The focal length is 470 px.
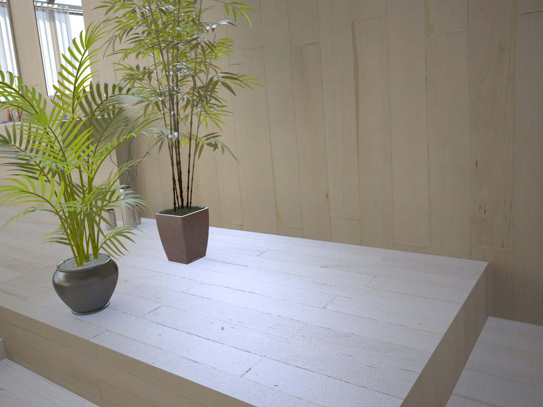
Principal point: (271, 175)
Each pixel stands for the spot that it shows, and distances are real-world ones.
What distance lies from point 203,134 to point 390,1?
1417 millimetres

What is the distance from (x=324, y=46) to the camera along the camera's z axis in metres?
2.45

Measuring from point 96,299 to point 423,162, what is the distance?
62.5 inches

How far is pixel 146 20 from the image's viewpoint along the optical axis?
2618 mm

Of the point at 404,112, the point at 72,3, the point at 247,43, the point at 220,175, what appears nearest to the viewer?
the point at 404,112

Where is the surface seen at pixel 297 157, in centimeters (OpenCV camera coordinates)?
(15, -10, 267)

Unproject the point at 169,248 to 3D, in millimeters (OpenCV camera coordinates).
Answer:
(-539, 388, 2479)

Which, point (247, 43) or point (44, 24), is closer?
point (247, 43)

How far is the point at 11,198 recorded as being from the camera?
14.5 ft

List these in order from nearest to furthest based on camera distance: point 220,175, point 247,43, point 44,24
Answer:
1. point 247,43
2. point 220,175
3. point 44,24

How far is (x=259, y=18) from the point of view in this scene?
2.65 metres

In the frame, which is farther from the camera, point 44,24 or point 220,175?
point 44,24

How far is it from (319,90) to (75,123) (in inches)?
66.2

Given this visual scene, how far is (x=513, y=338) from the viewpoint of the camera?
200 cm

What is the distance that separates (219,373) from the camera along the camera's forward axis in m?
1.44

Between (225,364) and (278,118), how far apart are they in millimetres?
1532

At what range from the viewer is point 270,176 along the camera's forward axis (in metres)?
2.80

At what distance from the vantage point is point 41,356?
1.95 m

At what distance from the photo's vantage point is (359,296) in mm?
1905

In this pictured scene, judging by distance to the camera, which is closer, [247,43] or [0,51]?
[247,43]

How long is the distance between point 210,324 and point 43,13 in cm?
323

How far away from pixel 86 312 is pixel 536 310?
194cm

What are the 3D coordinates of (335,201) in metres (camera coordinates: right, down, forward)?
(0.35, 0.14, 2.57)
